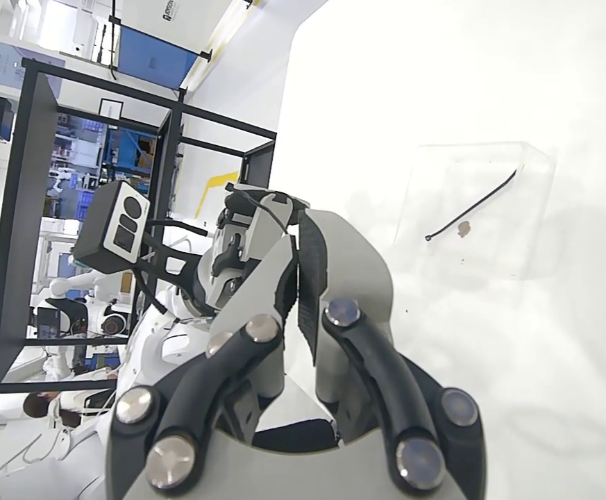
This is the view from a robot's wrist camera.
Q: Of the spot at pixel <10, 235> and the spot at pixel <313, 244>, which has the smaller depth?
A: The spot at pixel <313, 244>
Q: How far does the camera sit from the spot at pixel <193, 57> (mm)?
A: 3932 mm
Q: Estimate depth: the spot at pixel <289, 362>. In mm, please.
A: 514 mm
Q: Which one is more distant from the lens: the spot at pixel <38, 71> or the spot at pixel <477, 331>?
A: The spot at pixel <38, 71>
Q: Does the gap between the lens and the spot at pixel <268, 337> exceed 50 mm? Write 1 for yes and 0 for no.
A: 1
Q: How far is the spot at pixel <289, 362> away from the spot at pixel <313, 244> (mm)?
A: 442 mm
